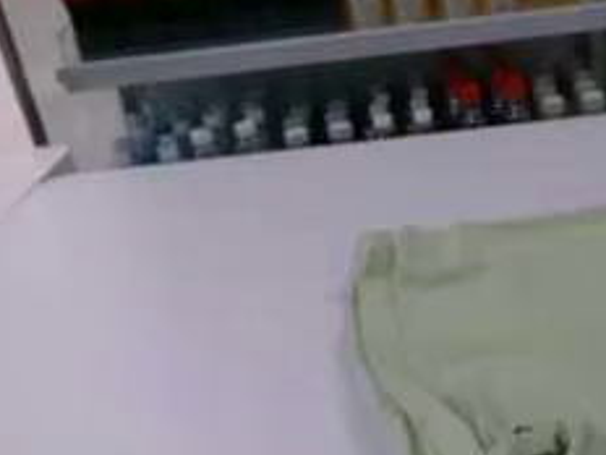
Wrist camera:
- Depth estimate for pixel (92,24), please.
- 58.5 inches
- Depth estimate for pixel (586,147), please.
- 22.9 inches
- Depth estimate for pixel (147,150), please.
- 62.7 inches
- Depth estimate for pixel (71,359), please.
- 17.6 inches
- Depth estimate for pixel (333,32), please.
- 56.4 inches
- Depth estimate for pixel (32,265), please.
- 22.1 inches
